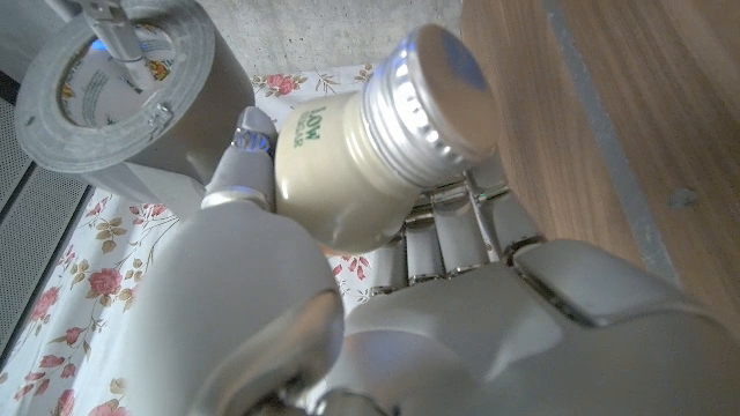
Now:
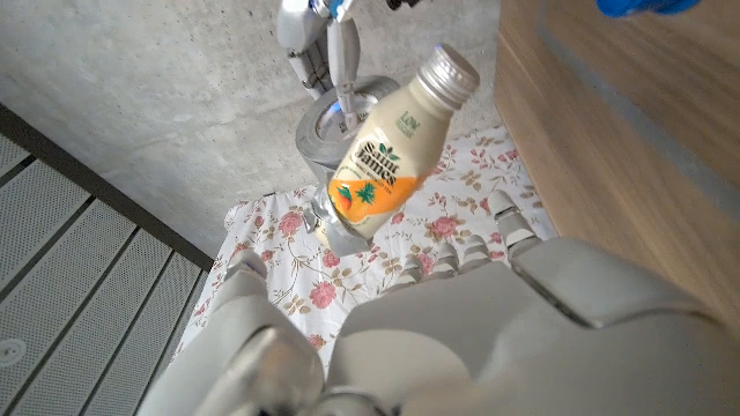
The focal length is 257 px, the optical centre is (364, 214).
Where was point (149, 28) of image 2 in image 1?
out of view
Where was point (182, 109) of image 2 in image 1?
out of view
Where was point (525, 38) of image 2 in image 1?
out of view
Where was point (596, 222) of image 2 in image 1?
[516, 173]
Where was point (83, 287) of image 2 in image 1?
out of view
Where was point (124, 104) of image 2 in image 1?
out of view
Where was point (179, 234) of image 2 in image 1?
hidden
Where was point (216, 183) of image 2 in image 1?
hidden
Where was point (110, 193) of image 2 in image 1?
out of view
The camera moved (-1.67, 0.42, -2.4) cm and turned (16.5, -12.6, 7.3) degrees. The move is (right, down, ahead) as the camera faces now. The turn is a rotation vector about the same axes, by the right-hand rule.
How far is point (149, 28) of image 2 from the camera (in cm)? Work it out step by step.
Match in image 1: out of view, so can't triangulate
Depth ≈ 67.5 cm
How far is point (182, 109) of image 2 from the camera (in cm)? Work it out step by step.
Match in image 1: out of view, so can't triangulate
Depth ≈ 84.1 cm
